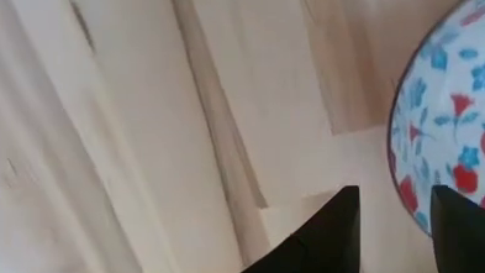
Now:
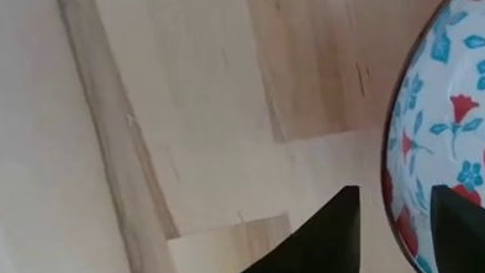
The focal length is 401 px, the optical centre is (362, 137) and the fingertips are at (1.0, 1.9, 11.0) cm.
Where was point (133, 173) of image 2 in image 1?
[235, 163]
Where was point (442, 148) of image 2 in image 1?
[445, 136]
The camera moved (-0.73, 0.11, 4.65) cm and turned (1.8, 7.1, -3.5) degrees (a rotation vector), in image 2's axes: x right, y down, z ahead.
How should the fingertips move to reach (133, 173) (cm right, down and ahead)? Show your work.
Match in image 1: (235, 163)
Lens distortion: small
Without the rotation = (235, 163) rotated by (-1.8, -7.1, 3.5) degrees = (176, 168)
Disparity in x = 176 - 133 = 43 px
Pixels from centre = 176 - 362 = -186 px
Depth = (focal length * move right - pixels from centre * move ahead) / disparity = (401 * (-0.73) - (-186) * 4.65) / 43 = (-292.73 - (-864.9)) / 43 = 572.17 / 43 = 13.3 cm
Right of the camera = (x - centre x) * depth / focal length = (133 - 362) * 13.3 / 401 = -7.6 cm
Down from the camera = (y - centre y) * depth / focal length = (173 - 137) * 13.3 / 401 = 1.2 cm
Offset = (right, down, depth) - fingertips = (-7.6, 1.2, 13.3) - (1.0, 1.9, 11.0) = (-8.6, -0.7, 2.3) cm
Would closing now pinch that exact spot? no
